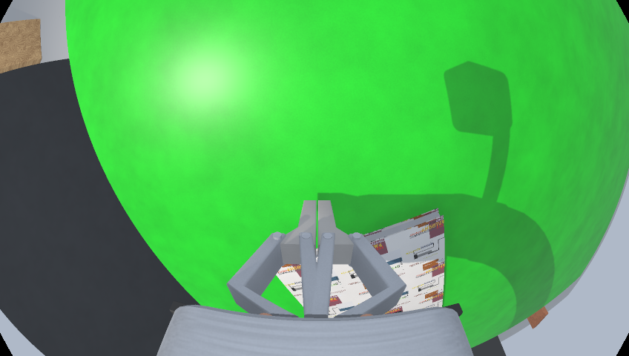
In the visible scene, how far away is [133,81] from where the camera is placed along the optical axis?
12.1 cm

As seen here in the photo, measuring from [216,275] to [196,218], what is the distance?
8.0cm

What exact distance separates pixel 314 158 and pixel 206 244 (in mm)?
137

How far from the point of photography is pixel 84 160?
28.0 centimetres

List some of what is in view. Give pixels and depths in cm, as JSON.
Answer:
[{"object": "book", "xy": [404, 254], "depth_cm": 16.8}]

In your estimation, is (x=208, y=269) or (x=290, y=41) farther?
(x=208, y=269)

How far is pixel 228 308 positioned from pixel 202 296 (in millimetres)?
39

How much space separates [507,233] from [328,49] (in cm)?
25.9

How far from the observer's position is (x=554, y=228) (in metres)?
0.173

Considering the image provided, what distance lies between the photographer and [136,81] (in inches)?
4.75

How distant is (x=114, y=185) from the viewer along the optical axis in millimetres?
165

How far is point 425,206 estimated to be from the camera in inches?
6.26

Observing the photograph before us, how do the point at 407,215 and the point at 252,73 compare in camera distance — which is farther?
the point at 407,215

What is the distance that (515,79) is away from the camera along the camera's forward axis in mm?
107

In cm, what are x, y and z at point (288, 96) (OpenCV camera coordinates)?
(-1.6, -5.1, 12.8)

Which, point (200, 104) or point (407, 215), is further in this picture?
point (407, 215)

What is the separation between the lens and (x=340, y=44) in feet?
0.370

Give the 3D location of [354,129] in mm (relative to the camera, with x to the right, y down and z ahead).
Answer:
(25, -31, 136)
